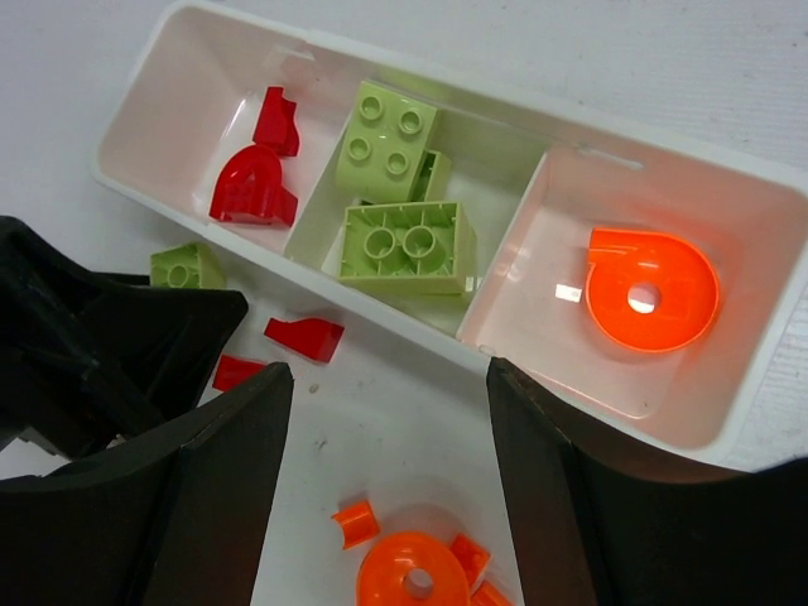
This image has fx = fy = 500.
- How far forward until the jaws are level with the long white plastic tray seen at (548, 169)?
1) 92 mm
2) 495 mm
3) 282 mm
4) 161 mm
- 1
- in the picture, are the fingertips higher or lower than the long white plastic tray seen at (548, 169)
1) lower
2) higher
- 1
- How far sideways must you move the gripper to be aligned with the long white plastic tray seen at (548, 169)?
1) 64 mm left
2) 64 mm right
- 2
